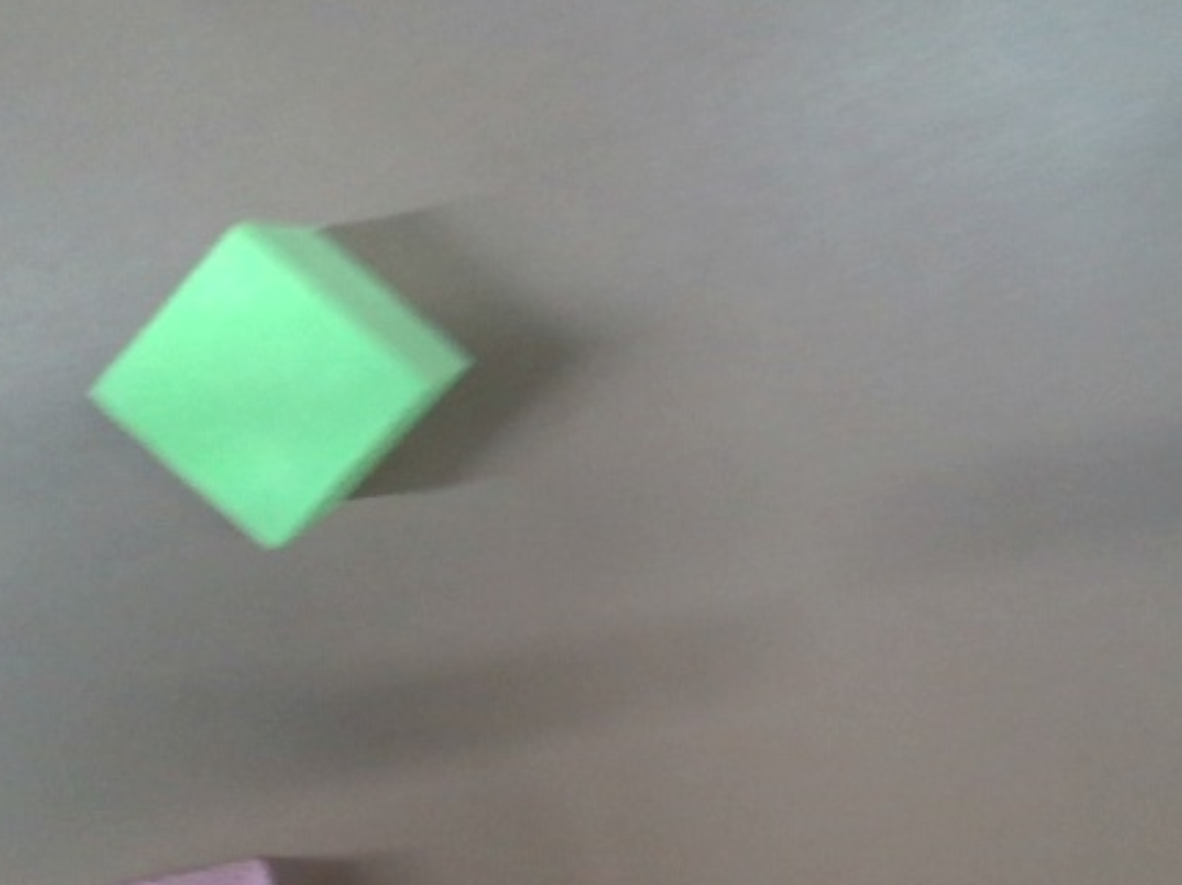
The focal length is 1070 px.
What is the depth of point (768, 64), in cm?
29.7
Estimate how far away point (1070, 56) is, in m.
0.30
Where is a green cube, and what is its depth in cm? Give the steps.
Pixel: (281, 372)
Opposite edges: (179, 290), (376, 462)
Size in pixels = √((376 − 179)² + (462 − 290)²) = 262 px
Actual size ≈ 6.1 cm
Depth = focal length × actual size / size in pixels = 1070 × 6.1 / 262 = 24.9 cm
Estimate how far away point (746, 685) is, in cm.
34.9
